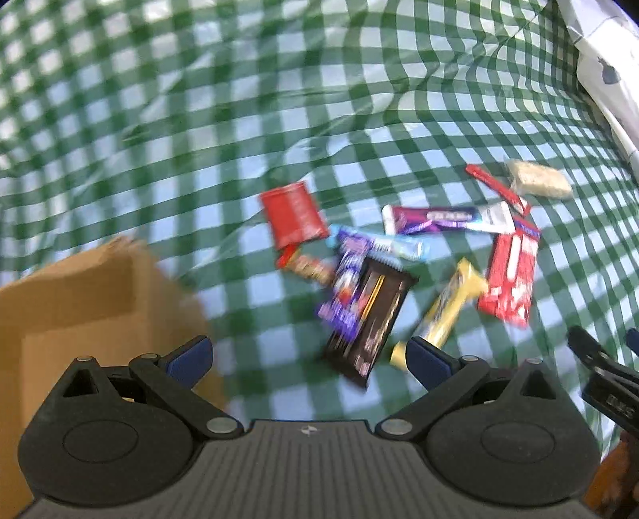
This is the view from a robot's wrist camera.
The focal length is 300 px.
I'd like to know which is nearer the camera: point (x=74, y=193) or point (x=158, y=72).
point (x=158, y=72)
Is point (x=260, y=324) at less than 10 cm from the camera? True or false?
false
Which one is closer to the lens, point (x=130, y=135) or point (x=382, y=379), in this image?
point (x=382, y=379)
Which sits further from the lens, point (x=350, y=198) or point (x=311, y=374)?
point (x=350, y=198)
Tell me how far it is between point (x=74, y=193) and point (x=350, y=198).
40.7 cm
